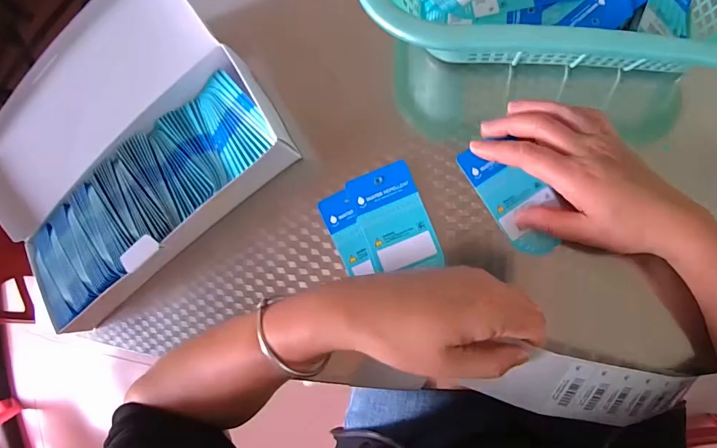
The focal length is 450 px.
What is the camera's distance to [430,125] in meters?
0.425

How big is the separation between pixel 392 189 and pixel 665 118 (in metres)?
0.279

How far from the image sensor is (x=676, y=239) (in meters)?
0.229

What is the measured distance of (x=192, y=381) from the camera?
0.270 m

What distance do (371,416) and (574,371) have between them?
0.737ft

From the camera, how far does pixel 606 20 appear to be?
0.267m

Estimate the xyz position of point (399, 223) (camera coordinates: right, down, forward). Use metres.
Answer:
(0.029, -0.001, 0.319)

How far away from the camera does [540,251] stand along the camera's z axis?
0.998 feet

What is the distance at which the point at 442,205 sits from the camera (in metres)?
0.320

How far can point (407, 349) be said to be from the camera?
0.755 feet

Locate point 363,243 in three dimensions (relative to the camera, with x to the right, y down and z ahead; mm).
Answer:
(4, 14, 326)

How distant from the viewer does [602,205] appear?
0.250 metres

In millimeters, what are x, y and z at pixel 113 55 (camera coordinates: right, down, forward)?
(-198, -129, 297)

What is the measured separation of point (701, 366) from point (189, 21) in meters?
0.507

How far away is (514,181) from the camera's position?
308 millimetres
